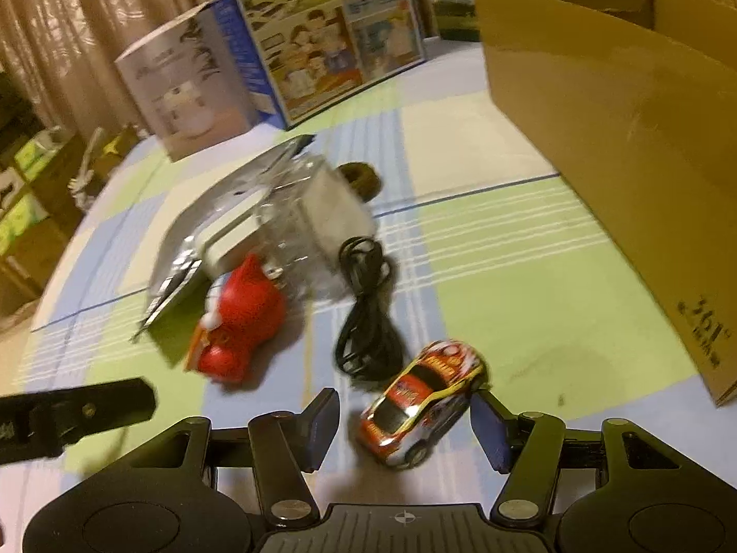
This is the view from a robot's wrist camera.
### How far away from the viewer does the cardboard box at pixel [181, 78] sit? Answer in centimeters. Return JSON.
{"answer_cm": 36}

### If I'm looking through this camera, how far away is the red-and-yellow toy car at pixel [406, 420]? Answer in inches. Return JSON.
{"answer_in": 5}

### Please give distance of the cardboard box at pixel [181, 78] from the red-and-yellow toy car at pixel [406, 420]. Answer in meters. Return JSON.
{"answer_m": 0.48}

